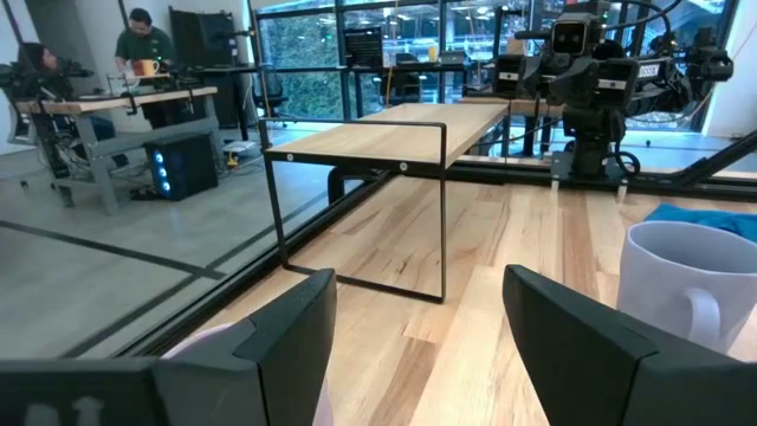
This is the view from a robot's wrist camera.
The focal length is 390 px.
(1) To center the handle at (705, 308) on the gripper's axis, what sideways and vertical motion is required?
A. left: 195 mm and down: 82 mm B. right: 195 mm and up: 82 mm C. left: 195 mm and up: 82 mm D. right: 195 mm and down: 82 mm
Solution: D
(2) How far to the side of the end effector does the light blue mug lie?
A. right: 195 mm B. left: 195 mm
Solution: A
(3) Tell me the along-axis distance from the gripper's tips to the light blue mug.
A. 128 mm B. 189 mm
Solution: A
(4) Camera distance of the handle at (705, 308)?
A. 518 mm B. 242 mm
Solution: B
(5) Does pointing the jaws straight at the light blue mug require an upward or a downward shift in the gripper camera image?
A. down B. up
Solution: A
